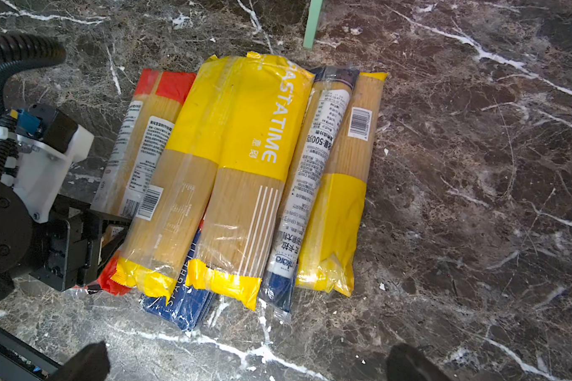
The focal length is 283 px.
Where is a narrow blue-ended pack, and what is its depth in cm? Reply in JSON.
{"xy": [313, 181], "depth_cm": 30.9}
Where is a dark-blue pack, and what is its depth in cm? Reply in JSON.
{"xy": [182, 307], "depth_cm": 30.5}
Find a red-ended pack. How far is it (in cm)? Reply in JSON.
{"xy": [147, 129], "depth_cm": 35.6}
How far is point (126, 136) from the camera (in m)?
0.358
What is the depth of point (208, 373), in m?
0.318
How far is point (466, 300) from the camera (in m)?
0.316
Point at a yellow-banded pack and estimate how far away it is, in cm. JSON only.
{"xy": [348, 198], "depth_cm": 31.7}
